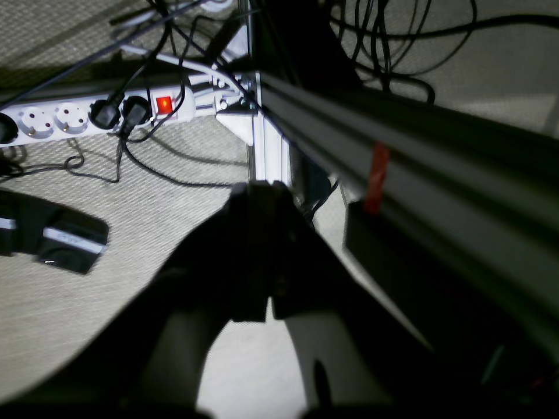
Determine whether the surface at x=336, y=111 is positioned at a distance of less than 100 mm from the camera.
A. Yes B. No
B
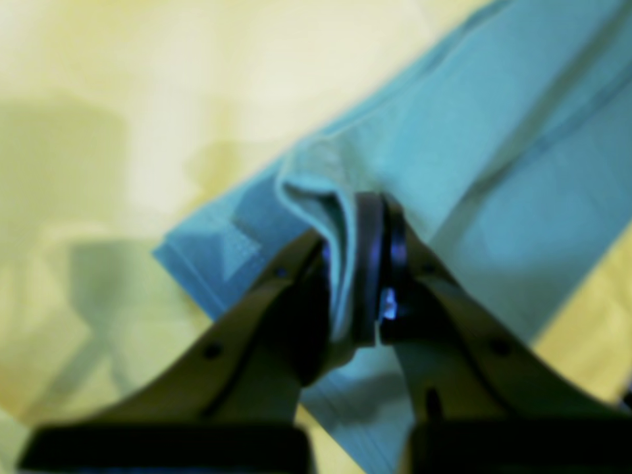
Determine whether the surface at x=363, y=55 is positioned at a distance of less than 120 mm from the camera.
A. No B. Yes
A
